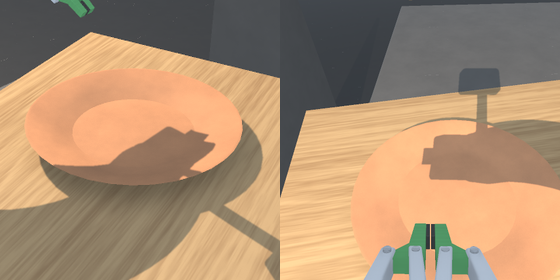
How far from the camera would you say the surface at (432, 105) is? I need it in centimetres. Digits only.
44.6
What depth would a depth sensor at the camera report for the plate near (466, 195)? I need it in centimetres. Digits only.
30.7
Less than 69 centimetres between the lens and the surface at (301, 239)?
yes
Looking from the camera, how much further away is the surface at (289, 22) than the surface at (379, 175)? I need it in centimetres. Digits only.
49.0
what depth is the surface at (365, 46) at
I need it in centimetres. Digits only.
224.9
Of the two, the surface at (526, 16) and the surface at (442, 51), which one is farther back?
surface at (526, 16)
